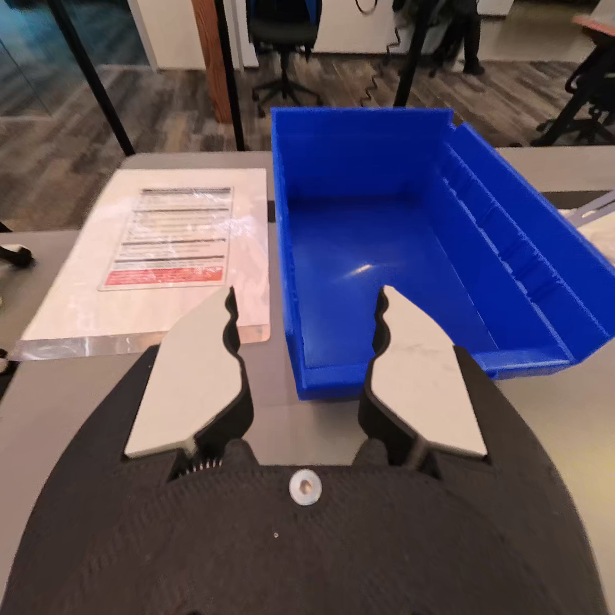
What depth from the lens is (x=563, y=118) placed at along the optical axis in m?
1.838

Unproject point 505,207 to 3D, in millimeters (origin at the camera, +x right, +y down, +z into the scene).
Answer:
(181, -92, 236)

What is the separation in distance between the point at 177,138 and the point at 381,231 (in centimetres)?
240.3

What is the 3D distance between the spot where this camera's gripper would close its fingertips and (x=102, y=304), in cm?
22.9

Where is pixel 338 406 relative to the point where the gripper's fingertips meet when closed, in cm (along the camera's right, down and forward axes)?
(2.5, 9.1, 6.8)

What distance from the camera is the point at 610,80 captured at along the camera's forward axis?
1869 millimetres

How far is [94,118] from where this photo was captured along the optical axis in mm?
2184

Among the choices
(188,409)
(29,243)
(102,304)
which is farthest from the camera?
(29,243)

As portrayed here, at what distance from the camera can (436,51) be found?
10.932ft

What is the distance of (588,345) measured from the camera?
17.7 cm

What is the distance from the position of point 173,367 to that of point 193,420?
0.071 feet

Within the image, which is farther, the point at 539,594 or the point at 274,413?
the point at 274,413

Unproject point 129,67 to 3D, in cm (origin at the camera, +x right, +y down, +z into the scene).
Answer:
(-200.1, -269.9, 290.1)

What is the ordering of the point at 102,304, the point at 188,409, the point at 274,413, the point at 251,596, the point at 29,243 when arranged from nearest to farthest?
the point at 251,596 < the point at 188,409 < the point at 274,413 < the point at 102,304 < the point at 29,243

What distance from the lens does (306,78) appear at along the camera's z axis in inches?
116.77

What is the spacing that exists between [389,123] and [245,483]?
14.26 inches

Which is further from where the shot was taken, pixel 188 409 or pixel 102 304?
pixel 102 304

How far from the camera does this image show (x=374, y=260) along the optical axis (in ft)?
0.985

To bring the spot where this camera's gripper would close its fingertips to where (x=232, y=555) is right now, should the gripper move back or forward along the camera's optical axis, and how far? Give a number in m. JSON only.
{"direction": "back", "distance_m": 0.102}

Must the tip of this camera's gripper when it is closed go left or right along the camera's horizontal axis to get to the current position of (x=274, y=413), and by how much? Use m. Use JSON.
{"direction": "left", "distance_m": 0.026}

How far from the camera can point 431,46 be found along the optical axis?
3.425m

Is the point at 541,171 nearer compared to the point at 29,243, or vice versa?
the point at 541,171

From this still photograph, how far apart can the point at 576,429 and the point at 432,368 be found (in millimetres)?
235

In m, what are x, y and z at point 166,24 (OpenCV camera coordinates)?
(-1.440, -2.885, 2.634)

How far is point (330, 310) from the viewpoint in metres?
0.259

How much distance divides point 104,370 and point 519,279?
363 mm

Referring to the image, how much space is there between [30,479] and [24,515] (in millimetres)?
21
